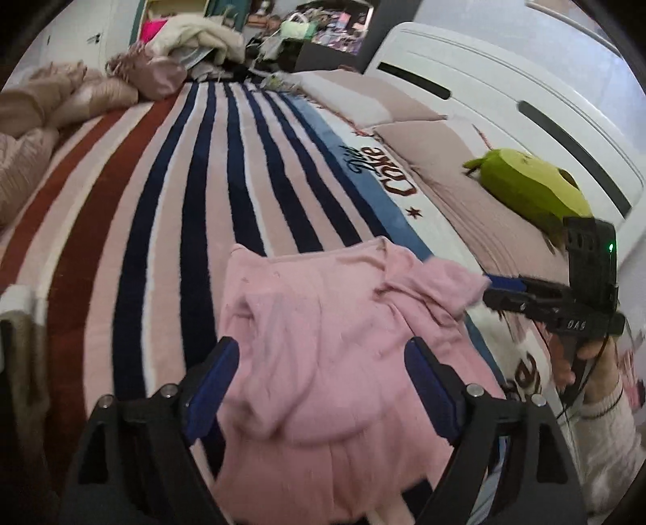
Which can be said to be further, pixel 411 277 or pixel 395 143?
pixel 395 143

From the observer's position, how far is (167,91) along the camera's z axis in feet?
1.68

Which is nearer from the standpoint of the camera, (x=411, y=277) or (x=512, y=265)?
(x=411, y=277)

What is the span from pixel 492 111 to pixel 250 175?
0.88 metres

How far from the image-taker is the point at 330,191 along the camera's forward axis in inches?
16.19

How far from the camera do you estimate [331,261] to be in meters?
0.29

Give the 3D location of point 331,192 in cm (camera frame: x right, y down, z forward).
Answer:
(1.7, -13.8, 40.8)

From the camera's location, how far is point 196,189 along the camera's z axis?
12.47 inches

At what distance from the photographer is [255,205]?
33.1 centimetres

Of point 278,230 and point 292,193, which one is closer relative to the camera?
point 278,230

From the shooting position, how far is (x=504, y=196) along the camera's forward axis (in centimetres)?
44.5

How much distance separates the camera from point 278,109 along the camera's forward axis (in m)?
0.65

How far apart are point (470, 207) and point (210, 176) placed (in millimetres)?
499

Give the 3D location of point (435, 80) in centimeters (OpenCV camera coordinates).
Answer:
(49.3, -83.6, 74.4)

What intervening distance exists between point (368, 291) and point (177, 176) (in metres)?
0.33

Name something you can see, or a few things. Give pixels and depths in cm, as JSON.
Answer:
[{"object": "striped blanket", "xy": [170, 194], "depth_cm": 29.4}]

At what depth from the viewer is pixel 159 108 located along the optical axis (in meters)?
0.48

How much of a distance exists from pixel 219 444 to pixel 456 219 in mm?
534
